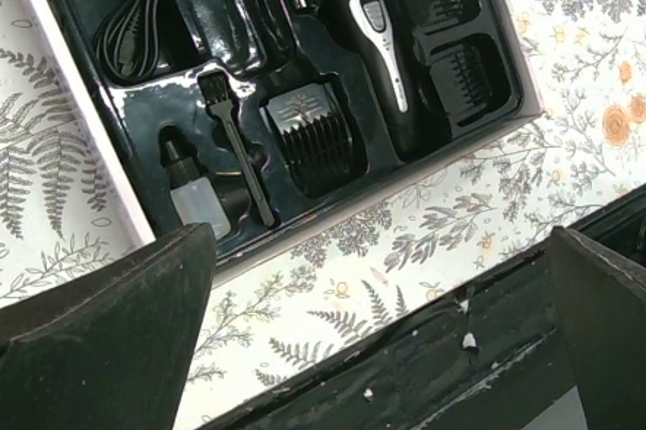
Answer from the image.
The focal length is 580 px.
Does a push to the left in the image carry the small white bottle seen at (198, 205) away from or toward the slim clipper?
away from

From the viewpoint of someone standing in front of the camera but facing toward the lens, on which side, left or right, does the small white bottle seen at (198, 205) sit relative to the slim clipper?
right

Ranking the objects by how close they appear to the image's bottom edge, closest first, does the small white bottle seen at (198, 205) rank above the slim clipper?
yes

